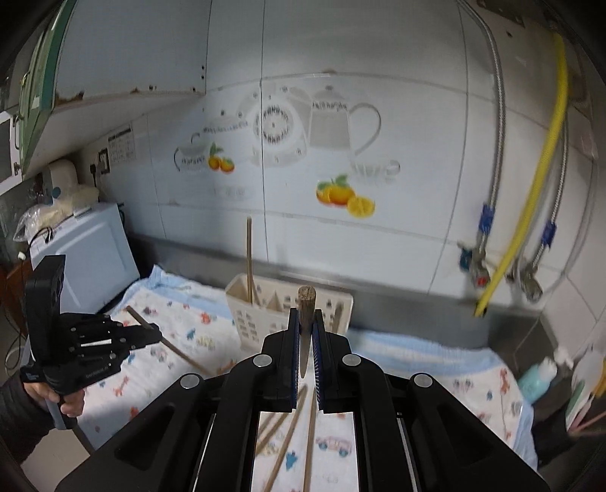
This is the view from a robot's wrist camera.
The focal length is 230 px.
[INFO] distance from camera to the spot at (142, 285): 56.8 cm
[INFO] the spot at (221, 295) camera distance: 52.2 cm
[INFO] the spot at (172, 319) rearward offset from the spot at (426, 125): 20.8 cm
